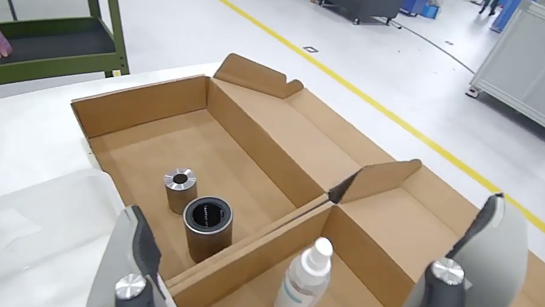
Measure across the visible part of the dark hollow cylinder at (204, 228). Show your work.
Actual size ≈ 4.6 cm
Edge pixels: (186, 232), (232, 224)
Size in the image = √((232 - 186)² + (232 - 224)²) = 47 px
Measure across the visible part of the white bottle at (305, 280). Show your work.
Actual size ≈ 4.1 cm
Edge pixels: (287, 269), (325, 293)
Size in the image = √((325 - 287)² + (293 - 269)²) = 45 px
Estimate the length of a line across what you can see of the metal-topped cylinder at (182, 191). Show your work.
Actual size ≈ 3.7 cm
Edge pixels: (166, 194), (196, 189)
Size in the image = √((196 - 166)² + (194 - 189)²) = 30 px
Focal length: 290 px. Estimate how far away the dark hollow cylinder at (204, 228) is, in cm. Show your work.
Depth = focal length · actual size / size in the image = 290 · 4.6 / 47 = 28.4 cm
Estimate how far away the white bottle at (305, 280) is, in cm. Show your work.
Depth = focal length · actual size / size in the image = 290 · 4.1 / 45 = 26.4 cm
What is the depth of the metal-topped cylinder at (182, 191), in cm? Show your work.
Depth = focal length · actual size / size in the image = 290 · 3.7 / 30 = 35.8 cm
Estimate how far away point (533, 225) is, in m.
1.426
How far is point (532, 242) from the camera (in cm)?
134.2
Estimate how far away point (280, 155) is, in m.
0.412
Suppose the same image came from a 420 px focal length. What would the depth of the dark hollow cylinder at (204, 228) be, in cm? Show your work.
Depth = focal length · actual size / size in the image = 420 · 4.6 / 47 = 41.1 cm
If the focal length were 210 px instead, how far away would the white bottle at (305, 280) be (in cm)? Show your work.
Depth = focal length · actual size / size in the image = 210 · 4.1 / 45 = 19.1 cm
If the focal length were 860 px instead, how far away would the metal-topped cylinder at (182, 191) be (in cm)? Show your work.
Depth = focal length · actual size / size in the image = 860 · 3.7 / 30 = 106.1 cm
